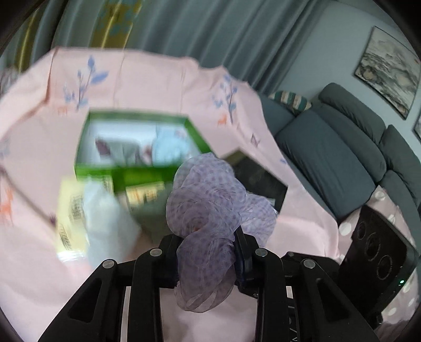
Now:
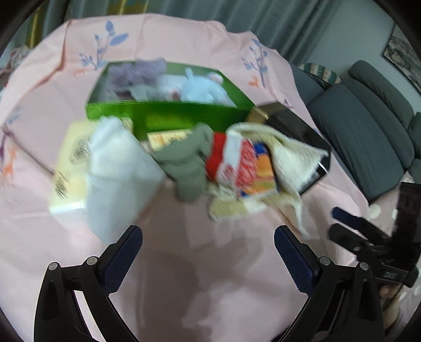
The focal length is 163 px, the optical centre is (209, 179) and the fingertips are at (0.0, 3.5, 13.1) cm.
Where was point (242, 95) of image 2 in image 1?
[206, 146]
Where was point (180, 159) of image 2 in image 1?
[153, 217]
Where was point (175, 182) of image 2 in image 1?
[150, 234]
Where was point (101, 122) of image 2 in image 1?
[88, 183]
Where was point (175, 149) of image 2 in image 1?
[148, 209]
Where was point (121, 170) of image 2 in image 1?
[109, 228]
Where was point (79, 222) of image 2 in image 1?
[82, 265]
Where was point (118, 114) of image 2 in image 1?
[101, 173]
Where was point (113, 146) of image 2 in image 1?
[100, 208]
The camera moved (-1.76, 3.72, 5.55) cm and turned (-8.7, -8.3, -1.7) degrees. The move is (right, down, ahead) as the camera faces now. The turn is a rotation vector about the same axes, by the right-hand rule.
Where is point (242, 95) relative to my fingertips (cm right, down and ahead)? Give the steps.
Same point in image 1: (206, 146)
Lens distortion: too large to triangulate
Depth by eye: about 28.9 cm
Right of the camera: about 6.6 cm
Down from the camera: about -16.8 cm
Offset = (right, down, depth) - fingertips = (6.6, -16.8, 28.9) - (0.0, 3.5, 13.1) = (6.6, -20.3, 15.8) cm
Between the fingers? no
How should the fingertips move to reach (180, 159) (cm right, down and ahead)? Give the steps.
Same point in image 1: (153, 217)
Lens distortion: too large to triangulate
Depth by eye: about 16.6 cm
Right of the camera = (x - centre x) * depth / focal length = (180 - 209) * 16.6 / 163 = -3.0 cm
Down from the camera = (y - centre y) * depth / focal length = (159 - 179) * 16.6 / 163 = -2.0 cm
Offset = (right, down, depth) - fingertips = (-3.0, -2.0, 16.6) - (0.0, 3.5, 13.1) = (-3.0, -5.5, 3.5) cm
Between the fingers? no
